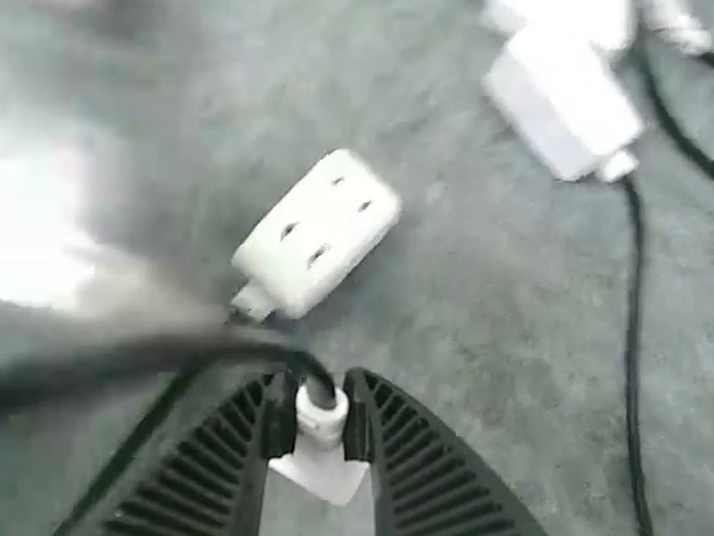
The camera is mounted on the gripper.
Input: How far off is the white plug @ (319, 471) from whoever took this picture?
A. 5 cm
B. 21 cm
C. 13 cm
D. 8 cm
Output: C
Input: For this image, determine the depth of the spot at pixel (181, 196).
A. 45 cm
B. 21 cm
C. 10 cm
D. 94 cm
Output: B
Input: How far does the camera sit from the spot at pixel (540, 498)?
A. 34 cm
B. 6 cm
C. 11 cm
D. 19 cm
Output: D
Input: Would you say the spot at pixel (200, 68) lies more than 40 cm from where the camera is?
A. Yes
B. No
Output: B
Input: What distance separates the spot at pixel (15, 464) from the camera?
A. 12 cm
B. 19 cm
Output: B
Input: In this picture, how far from the camera is the spot at pixel (460, 377)?
A. 20 cm
B. 36 cm
Output: A
Input: What's the camera depth reading for the spot at pixel (468, 412)?
A. 20 cm
B. 6 cm
C. 11 cm
D. 35 cm
Output: A
Input: Say the depth of the spot at pixel (27, 484).
A. 19 cm
B. 11 cm
Output: A
